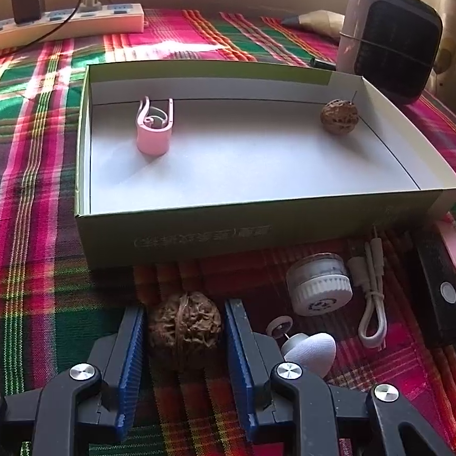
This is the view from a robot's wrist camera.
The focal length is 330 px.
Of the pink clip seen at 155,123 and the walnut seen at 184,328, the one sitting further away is the pink clip.
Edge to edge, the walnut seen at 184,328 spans 2.6 cm.
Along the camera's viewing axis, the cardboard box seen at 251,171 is 19.2 cm out.
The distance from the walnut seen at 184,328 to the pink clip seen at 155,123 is 13.9 cm.
